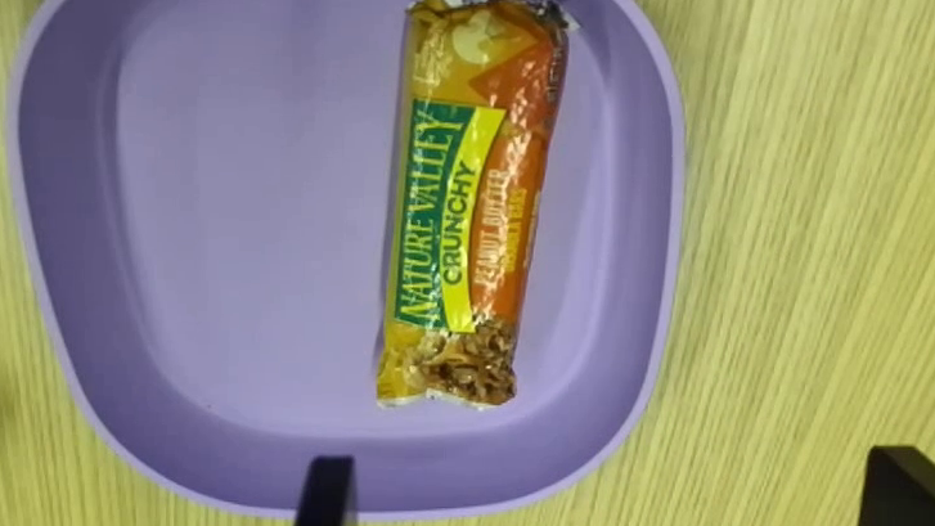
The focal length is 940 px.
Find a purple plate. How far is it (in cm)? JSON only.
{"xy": [250, 241], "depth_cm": 30.4}
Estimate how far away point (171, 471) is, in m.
0.30
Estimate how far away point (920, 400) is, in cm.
32.7
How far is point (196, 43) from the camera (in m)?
0.27
